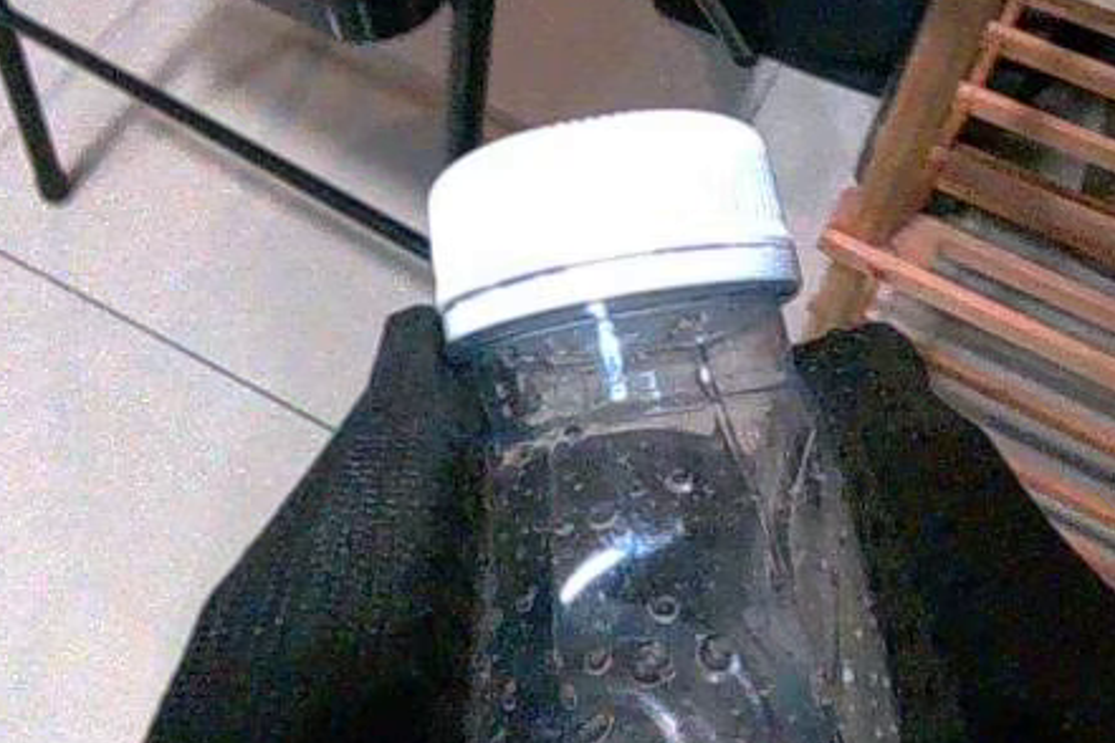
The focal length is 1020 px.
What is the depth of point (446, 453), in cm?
7.7
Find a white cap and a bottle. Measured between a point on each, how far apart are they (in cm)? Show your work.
White cap: at (651, 200), depth ≈ 8.0 cm
Bottle: at (683, 734), depth ≈ 7.6 cm
Gap across the image ≈ 4.0 cm
Depth gap = 8.0 - 7.6 = 0.4 cm
Distance = √(gap across the image² + depth gap²) = √(4.0² + 0.4²) = 4.0 cm
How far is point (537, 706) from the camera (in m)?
0.079
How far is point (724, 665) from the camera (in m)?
0.077
